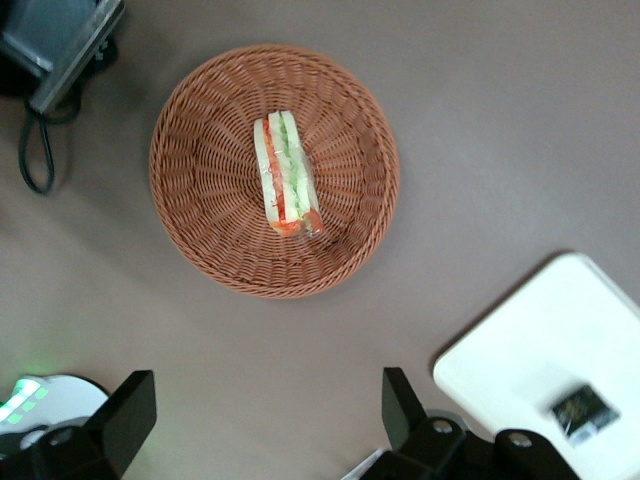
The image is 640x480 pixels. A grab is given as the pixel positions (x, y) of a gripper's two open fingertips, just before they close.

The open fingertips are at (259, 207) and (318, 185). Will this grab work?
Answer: Yes

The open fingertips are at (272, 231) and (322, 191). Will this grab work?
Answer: Yes

